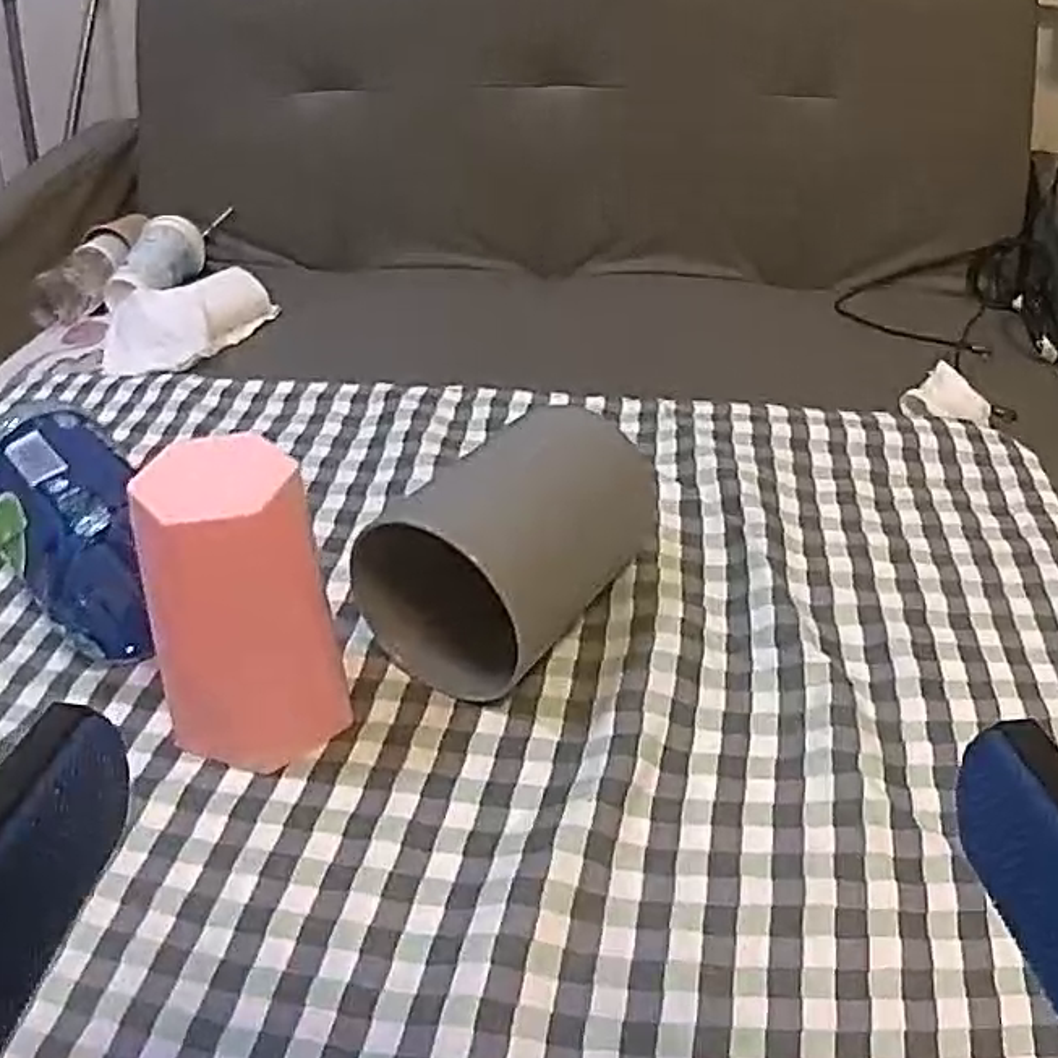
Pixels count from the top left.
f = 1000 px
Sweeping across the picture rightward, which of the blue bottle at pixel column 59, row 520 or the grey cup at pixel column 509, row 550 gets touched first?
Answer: the blue bottle
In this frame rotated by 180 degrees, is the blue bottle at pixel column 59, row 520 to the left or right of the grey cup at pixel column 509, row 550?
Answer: right
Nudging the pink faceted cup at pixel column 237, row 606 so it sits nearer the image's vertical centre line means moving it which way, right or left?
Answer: right
